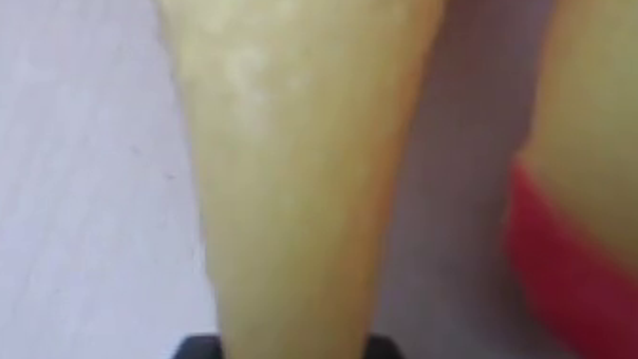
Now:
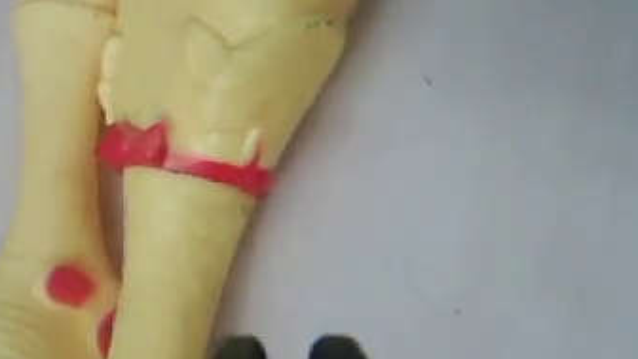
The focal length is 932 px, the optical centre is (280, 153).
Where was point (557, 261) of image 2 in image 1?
out of view
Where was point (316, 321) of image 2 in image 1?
out of view
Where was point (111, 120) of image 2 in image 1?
out of view
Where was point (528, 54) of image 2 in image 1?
out of view
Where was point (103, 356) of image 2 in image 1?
out of view
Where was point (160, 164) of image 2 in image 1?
out of view
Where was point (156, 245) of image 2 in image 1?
out of view
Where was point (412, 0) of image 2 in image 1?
out of view
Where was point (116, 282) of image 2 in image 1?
out of view
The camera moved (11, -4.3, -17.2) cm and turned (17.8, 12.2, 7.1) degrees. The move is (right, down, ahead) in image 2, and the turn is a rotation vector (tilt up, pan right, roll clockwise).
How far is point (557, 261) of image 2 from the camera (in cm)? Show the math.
Match in image 1: out of view, so can't triangulate
Depth ≈ 28.3 cm
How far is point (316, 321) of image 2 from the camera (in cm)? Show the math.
Match in image 1: out of view, so can't triangulate
Depth ≈ 29.0 cm
